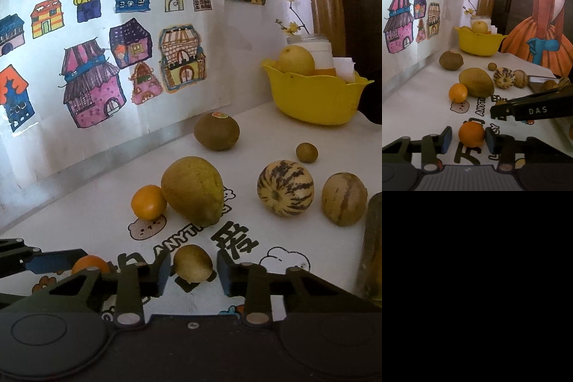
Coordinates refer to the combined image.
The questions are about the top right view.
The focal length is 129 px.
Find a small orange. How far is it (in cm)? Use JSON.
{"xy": [472, 134], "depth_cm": 14.6}
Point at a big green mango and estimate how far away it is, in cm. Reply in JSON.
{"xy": [476, 82], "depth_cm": 22.8}
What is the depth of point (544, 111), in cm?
11.1
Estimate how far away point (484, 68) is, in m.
0.396
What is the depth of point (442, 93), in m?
0.250
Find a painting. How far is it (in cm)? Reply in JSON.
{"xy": [545, 30], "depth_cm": 66.1}
